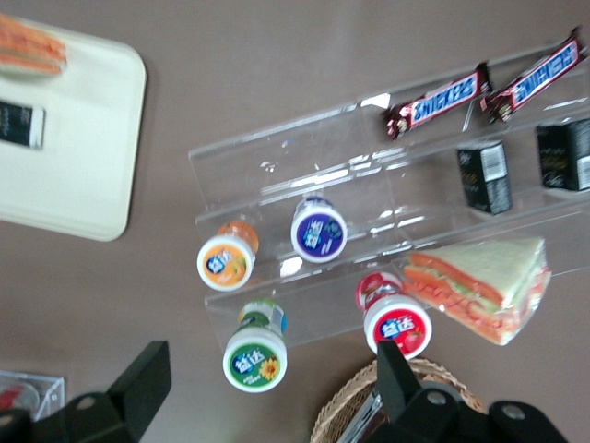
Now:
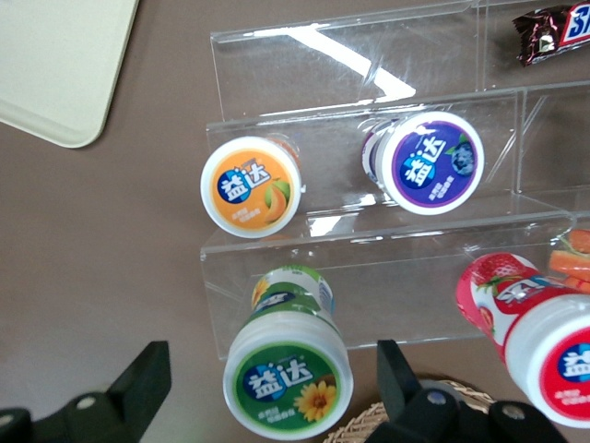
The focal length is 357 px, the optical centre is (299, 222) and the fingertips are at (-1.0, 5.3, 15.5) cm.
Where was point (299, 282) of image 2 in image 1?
[261, 310]
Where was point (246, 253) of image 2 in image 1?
[230, 297]
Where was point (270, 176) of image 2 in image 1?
[233, 257]
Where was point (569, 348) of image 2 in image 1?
[383, 322]
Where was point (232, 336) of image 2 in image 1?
[226, 343]
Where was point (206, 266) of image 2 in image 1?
[209, 308]
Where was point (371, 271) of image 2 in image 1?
[304, 295]
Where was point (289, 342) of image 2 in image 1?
[250, 343]
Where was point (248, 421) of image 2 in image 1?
[239, 384]
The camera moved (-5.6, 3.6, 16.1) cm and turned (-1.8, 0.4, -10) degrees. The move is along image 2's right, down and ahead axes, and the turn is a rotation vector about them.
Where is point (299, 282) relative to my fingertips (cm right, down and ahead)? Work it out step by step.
Same point in image 1: (261, 310)
Lens distortion: small
With the camera's turn undone = (261, 310) rotated by (1.8, -0.4, 10) degrees = (245, 290)
Parallax in x = 245 - 299 = -54 px
Pixels from centre = 245 - 299 = -54 px
Depth = (focal length × move right - pixels from centre × move ahead) / parallax = (357 × (-5.6) - (-54) × 16.1) / (-54) = (-1999.2 - (-869.4)) / (-54) = -1129.8 / (-54) = 20.9 cm
Right of the camera = (x - centre x) × depth / focal length = (299 - 299) × 20.9 / 357 = 0.0 cm
Down from the camera = (y - centre y) × depth / focal length = (282 - 222) × 20.9 / 357 = 3.5 cm
From the fingertips = (right, down, depth) - fingertips = (0.0, 3.5, 20.9) - (-1.0, 5.3, 15.5) = (1.0, -1.8, 5.4) cm
Between the fingers? no
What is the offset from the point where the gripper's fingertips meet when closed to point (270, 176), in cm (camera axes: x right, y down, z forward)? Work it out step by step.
Same point in image 1: (233, 257)
Lens distortion: small
With the camera's turn undone = (233, 257) rotated by (1.8, -0.4, 10) degrees = (226, 234)
Parallax in y = 234 - 176 = 58 px
Pixels from centre = 234 - 222 = 12 px
Depth = (focal length × move down - pixels from centre × move ahead) / parallax = (357 × 3.6 - 12 × 16.1) / 58 = (1285.2 - 193.2) / 58 = 1092 / 58 = 18.8 cm
Right of the camera = (x - centre x) × depth / focal length = (270 - 299) × 18.8 / 357 = -1.5 cm
Down from the camera = (y - centre y) × depth / focal length = (176 - 222) × 18.8 / 357 = -2.4 cm
From the fingertips = (right, down, depth) - fingertips = (-1.5, -2.4, 18.8) - (-1.0, 5.3, 15.5) = (-0.5, -7.7, 3.3) cm
Between the fingers? no
